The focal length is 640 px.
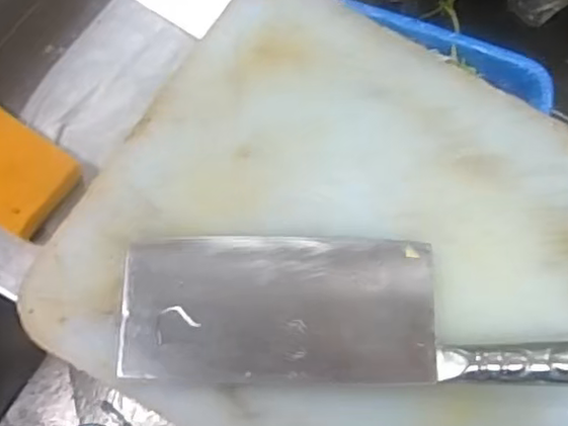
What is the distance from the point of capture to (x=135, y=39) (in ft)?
1.850

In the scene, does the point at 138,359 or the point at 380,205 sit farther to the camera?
the point at 380,205

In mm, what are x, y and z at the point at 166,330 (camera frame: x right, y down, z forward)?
(-78, 80, 430)

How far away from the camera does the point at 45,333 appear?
42.6 centimetres

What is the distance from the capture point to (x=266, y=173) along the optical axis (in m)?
0.480

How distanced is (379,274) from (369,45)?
185mm

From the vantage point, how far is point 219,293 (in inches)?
17.34

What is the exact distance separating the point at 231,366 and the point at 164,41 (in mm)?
296

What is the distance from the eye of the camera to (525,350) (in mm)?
414

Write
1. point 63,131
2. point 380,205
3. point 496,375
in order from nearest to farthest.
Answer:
1. point 496,375
2. point 380,205
3. point 63,131

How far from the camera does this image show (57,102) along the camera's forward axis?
0.537 meters

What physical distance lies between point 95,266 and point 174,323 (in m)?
0.069

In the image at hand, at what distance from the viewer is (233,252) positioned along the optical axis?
45.5 cm

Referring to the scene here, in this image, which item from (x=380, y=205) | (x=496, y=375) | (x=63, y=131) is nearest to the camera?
(x=496, y=375)

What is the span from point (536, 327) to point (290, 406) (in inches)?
7.23

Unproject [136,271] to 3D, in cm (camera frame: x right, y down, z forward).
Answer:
(-10.1, 4.2, 44.7)

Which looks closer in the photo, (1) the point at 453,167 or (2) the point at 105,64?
(1) the point at 453,167

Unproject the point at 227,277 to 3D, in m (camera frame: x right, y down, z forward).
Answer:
(-0.039, 0.046, 0.445)

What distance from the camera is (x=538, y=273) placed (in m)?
0.461

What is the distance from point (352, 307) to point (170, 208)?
0.148 meters

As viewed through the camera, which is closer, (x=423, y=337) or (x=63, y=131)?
(x=423, y=337)

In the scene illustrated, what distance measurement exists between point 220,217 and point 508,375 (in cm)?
22.8

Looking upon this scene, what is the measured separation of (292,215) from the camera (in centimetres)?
47.0
